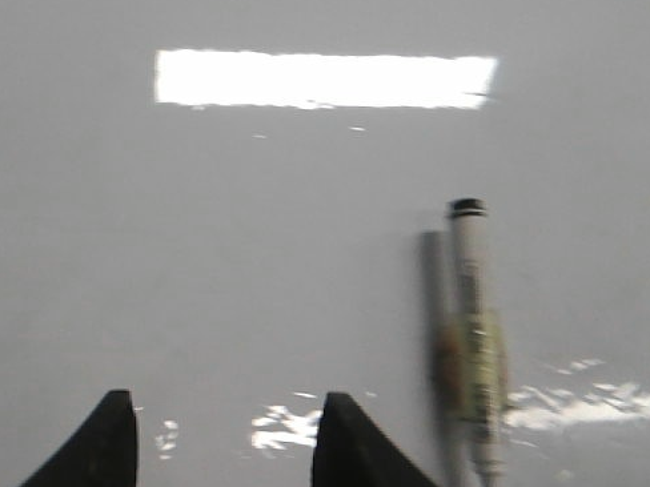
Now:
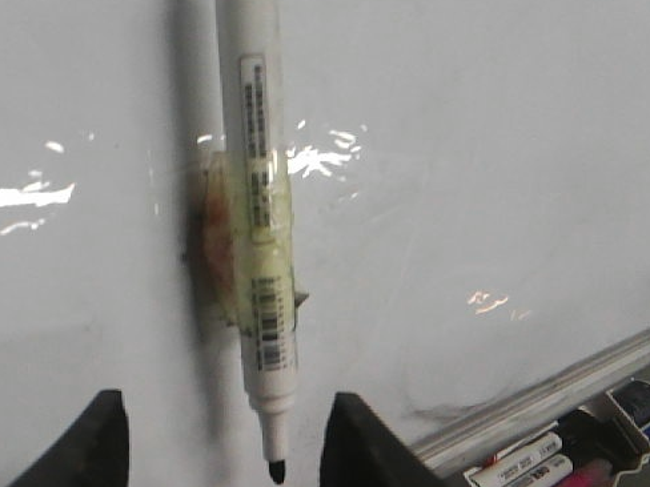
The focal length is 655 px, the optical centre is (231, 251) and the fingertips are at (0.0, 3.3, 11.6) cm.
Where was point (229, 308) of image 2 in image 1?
[461, 408]
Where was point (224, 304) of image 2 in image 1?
[459, 408]
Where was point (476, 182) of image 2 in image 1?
out of view
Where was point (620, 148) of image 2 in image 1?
out of view
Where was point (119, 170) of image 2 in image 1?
[391, 323]
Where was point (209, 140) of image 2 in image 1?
[448, 310]
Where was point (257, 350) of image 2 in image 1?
[475, 430]
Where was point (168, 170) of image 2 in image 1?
[421, 326]
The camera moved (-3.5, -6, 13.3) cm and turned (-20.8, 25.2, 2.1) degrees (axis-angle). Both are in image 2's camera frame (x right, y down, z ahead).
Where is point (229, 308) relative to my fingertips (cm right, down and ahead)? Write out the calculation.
In image 1: (461, 408)
Lens distortion: small
With the camera's turn undone = (461, 408) rotated by (20.8, -25.2, -2.1) degrees = (160, 159)
Disparity in y = 159 − 308 = -149 px
Pixels from centre = 159 − 251 = -92 px
Depth = (focal length × move down − pixels from centre × move ahead) / disparity = (655 × (-6) − (-92) × 13.3) / (-149) = (-3930 − (-1223.6)) / (-149) = -2706.4 / (-149) = 18.2 cm
Right of the camera = (x − centre x) × depth / focal length = (229 − 231) × 18.2 / 655 = -0.1 cm
Down from the camera = (y − centre y) × depth / focal length = (308 − 251) × 18.2 / 655 = 1.6 cm
Offset = (right, down, depth) − fingertips = (-0.1, 1.6, 18.2) − (0.0, 3.3, 11.6) = (-0.1, -1.7, 6.6) cm
Would closing now pinch that exact spot? no
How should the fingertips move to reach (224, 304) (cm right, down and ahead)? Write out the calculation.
In image 1: (459, 408)
Lens distortion: small
With the camera's turn undone = (459, 408) rotated by (20.8, -25.2, -2.1) degrees = (159, 159)
Disparity in y = 159 − 304 = -145 px
Pixels from centre = 159 − 251 = -92 px
Depth = (focal length × move down − pixels from centre × move ahead) / disparity = (655 × (-6) − (-92) × 13.3) / (-145) = (-3930 − (-1223.6)) / (-145) = -2706.4 / (-145) = 18.7 cm
Right of the camera = (x − centre x) × depth / focal length = (224 − 231) × 18.7 / 655 = -0.2 cm
Down from the camera = (y − centre y) × depth / focal length = (304 − 251) × 18.7 / 655 = 1.5 cm
Offset = (right, down, depth) − fingertips = (-0.2, 1.5, 18.7) − (0.0, 3.3, 11.6) = (-0.2, -1.8, 7.1) cm
Would closing now pinch that exact spot? no
